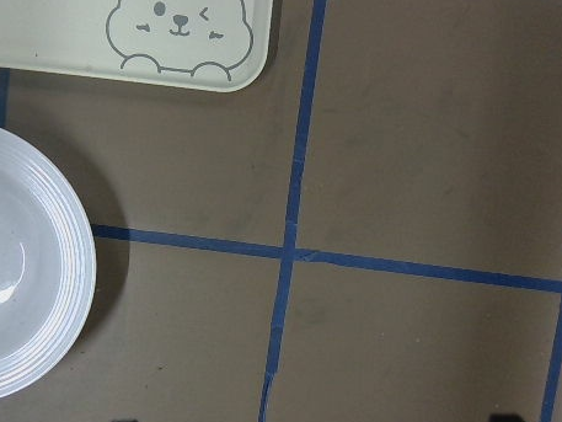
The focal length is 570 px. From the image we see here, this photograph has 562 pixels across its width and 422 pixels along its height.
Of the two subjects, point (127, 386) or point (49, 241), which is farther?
point (127, 386)

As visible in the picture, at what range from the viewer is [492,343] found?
19.01 inches

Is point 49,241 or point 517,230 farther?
point 517,230

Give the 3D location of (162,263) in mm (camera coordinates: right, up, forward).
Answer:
(-98, -44, 470)

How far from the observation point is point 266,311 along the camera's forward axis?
475 mm

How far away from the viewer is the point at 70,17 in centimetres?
45.1

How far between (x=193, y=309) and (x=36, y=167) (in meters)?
0.166

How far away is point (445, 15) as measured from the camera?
0.463 meters

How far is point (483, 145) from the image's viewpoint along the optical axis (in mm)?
471

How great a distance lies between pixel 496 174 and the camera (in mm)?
473

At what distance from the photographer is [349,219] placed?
1.548 ft

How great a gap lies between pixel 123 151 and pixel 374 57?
0.708 ft

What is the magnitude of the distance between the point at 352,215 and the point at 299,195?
47 mm

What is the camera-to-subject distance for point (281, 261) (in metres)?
0.472

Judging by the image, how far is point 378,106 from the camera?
1.529 ft

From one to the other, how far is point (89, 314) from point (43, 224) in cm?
8.4

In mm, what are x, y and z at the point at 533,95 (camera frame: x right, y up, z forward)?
(204, 93, 469)

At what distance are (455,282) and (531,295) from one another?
65 millimetres

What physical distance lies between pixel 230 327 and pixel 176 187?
12.5cm

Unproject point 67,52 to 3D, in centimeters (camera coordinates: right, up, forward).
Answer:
(-17.0, 12.6, 45.2)

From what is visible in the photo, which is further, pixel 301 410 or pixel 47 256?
pixel 301 410
